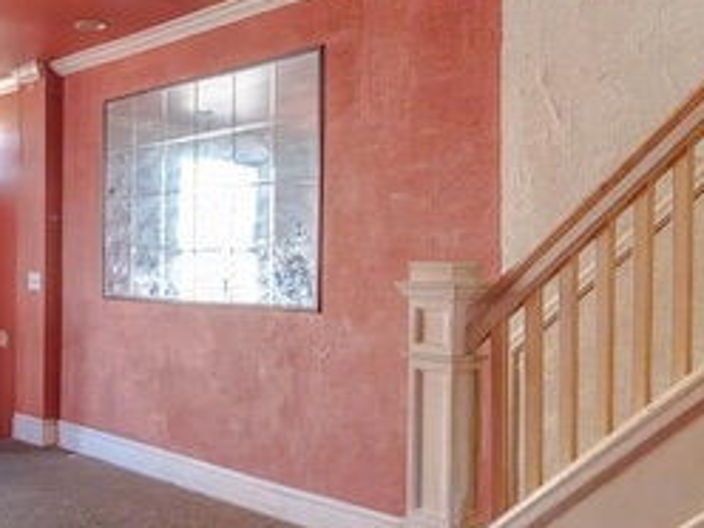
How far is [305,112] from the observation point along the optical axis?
446 centimetres

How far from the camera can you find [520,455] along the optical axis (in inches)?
112

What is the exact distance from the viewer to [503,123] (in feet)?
12.3

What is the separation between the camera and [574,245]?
100 inches

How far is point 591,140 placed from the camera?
3.53 m

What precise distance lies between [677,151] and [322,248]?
218cm

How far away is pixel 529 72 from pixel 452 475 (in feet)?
5.58

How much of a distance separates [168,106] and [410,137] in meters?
1.75

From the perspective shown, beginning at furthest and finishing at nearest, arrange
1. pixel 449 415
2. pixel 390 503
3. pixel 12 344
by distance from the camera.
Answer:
pixel 12 344, pixel 390 503, pixel 449 415

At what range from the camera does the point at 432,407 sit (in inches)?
109

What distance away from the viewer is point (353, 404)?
4.26m

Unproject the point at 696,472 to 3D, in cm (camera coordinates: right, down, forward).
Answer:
(78, 49, 232)

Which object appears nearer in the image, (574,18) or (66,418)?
(574,18)

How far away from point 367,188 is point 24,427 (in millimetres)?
3309

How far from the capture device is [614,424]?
2.69 metres

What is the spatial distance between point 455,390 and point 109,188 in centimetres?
347

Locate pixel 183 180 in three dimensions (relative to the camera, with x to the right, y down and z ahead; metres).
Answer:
(-0.96, -0.48, 5.05)

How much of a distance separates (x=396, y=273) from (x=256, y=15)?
1595mm

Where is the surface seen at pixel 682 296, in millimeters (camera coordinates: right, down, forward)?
(780, 81, 2409)

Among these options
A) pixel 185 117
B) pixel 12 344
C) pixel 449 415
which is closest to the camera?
pixel 449 415

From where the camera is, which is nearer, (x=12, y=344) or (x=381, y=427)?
(x=381, y=427)

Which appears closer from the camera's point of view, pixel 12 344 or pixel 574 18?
pixel 574 18

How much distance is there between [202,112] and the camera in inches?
195
